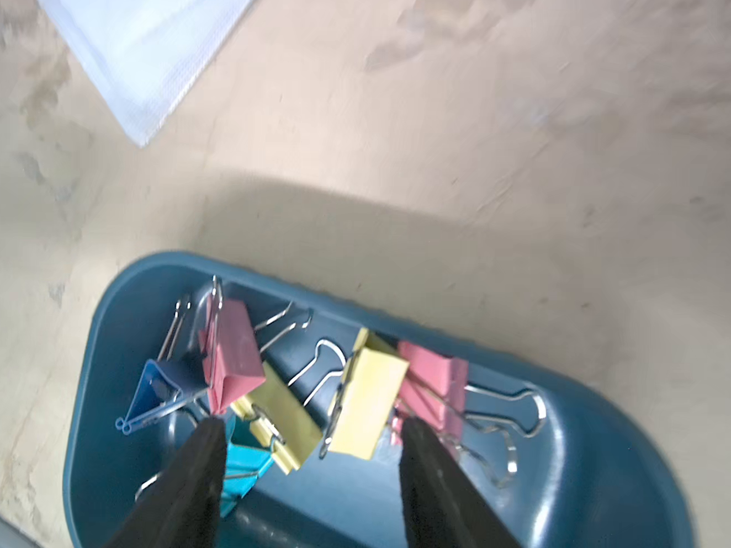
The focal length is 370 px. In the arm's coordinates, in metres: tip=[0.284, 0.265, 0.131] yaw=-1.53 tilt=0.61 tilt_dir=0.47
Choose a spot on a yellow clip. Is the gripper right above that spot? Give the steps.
Yellow clip: pixel (368, 402)
Where the gripper would land: (367, 359)
Offset right in the image ~ 0.000 m
Offset up in the image ~ -0.019 m
Image right, in the arm's axes = (cos(yaw), sin(yaw)) = (cos(-1.53), sin(-1.53)) = (0.041, -0.999)
Image up, in the arm's axes = (-sin(yaw), cos(yaw)) = (0.999, 0.041)
Move = offset right * image right + offset up * image up = 0.000 * (0.041, -0.999) + (-0.019) * (0.999, 0.041) = (-0.019, -0.001) m
New position = tip + move = (0.284, 0.265) + (-0.019, -0.001) = (0.265, 0.264) m
Distance to move = sqrt((-0.019)**2 + (-0.001)**2) = 0.019 m
Lined up (within 0.02 m)? 0.019 < 0.02, so yes
